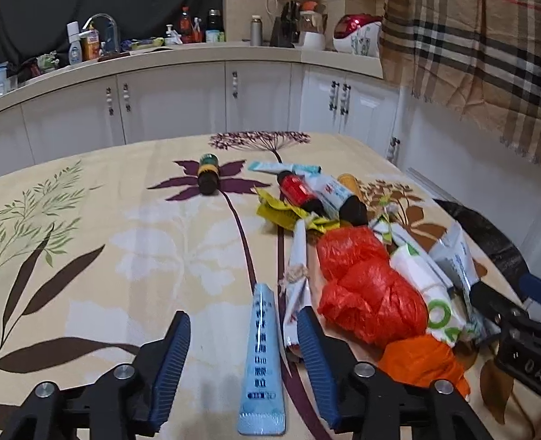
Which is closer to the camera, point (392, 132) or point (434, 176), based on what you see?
point (434, 176)

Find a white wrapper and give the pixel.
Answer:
(296, 288)

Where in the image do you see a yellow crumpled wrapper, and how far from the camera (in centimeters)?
(280, 212), 23.2 centimeters

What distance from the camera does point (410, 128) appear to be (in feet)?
2.25

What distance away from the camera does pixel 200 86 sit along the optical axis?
1018mm

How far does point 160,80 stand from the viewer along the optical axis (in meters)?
0.94

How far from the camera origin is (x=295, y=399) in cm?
12.3

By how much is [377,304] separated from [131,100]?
1.12 metres

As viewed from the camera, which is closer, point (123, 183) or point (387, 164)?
point (123, 183)

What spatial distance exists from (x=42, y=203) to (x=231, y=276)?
0.28 m

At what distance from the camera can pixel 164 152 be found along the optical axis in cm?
39.2

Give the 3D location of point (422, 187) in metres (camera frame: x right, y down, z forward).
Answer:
(0.420, -0.099, 0.692)

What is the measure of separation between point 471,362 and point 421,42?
0.68m

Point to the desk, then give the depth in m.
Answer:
(56,307), 0.150 m

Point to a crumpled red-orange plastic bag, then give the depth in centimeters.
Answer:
(366, 292), 14.3 centimeters

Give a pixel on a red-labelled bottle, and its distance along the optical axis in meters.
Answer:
(296, 189), 0.265 meters

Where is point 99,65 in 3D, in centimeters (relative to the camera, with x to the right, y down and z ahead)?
(-61.3, -60.3, 78.9)

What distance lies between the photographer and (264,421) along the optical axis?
109mm

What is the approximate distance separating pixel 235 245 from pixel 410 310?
142mm

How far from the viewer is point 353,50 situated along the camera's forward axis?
3.060 ft

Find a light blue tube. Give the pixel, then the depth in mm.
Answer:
(260, 367), 128 mm

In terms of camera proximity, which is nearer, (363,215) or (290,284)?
(290,284)

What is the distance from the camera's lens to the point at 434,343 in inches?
4.14
